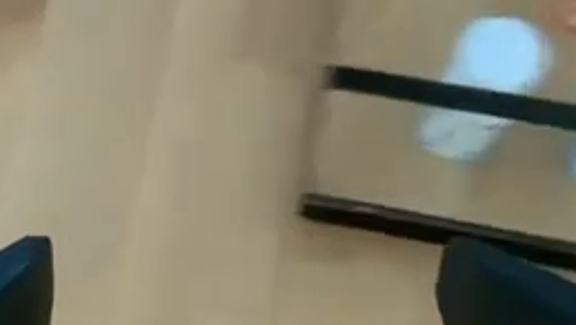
Q1. Which is farther out, point (368, 74) or point (45, 183)?
A1. Point (45, 183).

Q2. How far into the scene is point (170, 176), counting from the camera? No need to be exact.
A2. Approx. 46 cm.

Q3. I need the depth offset of point (359, 114) relative to point (356, 72), please. No need to be exact.
A3. Approx. 14 cm.

